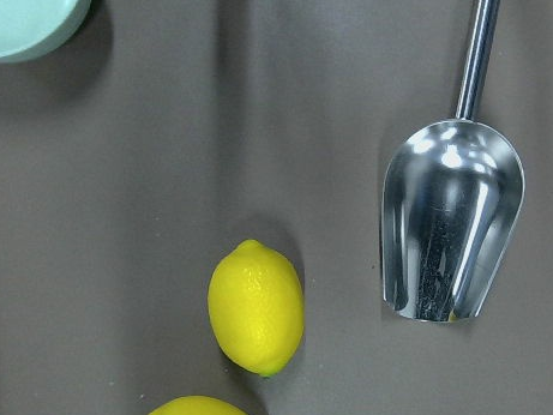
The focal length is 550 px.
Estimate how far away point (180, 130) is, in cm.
41.6
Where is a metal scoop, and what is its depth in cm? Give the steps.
Pixel: (452, 188)
Endpoints: (411, 135), (521, 172)
Apparent size = sqrt((521 - 411)^2 + (172 - 135)^2) = 116 px
Real size ≈ 8.0 cm
Distance from the camera = focal length * real size / apparent size = 550 * 8.0 / 116 = 37.9 cm
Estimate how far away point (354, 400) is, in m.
0.42
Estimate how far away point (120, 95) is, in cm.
41.5
